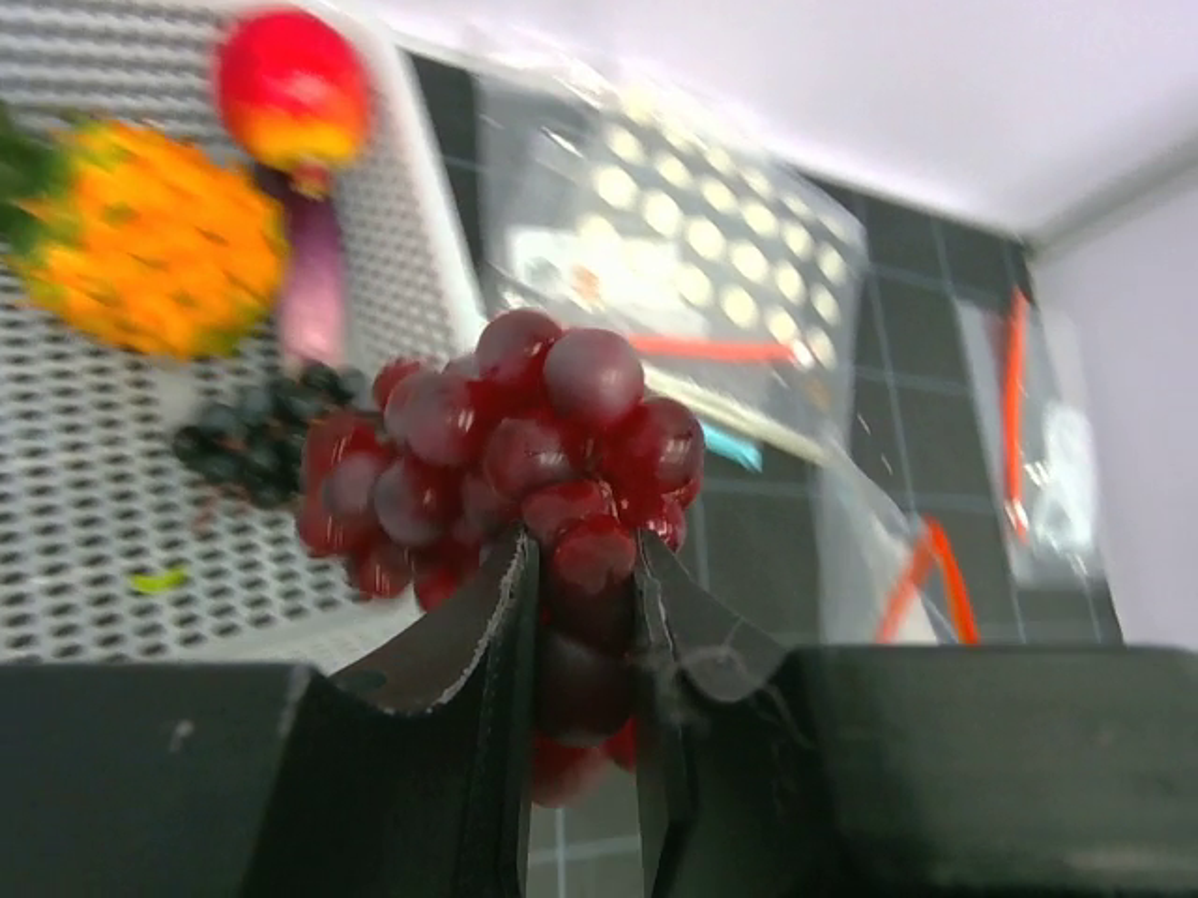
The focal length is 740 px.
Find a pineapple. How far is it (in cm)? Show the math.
Position in the image: (146, 244)
Edge pixels: (119, 346), (151, 128)
Span in pixels = sqrt((151 - 119)**2 + (346 - 128)**2) = 220 px
Physical span ~ 10.1 cm
Distance from the camera = focal length * physical span / span in pixels = 740 * 10.1 / 220 = 34.0 cm
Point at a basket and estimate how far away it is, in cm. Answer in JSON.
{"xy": [98, 500], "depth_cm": 34.6}
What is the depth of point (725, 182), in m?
0.591
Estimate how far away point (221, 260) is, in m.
0.333
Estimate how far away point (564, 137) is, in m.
0.534
